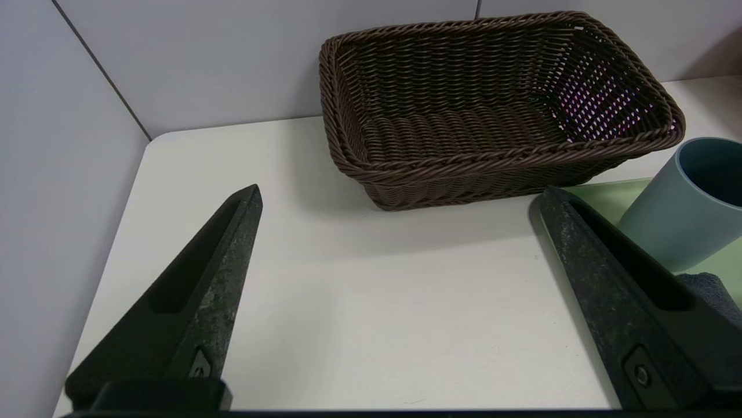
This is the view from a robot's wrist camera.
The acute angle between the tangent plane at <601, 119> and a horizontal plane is 75 degrees.
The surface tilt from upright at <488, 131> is 89 degrees.
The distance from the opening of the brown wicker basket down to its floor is 0.09 m.
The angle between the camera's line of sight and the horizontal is 54 degrees.
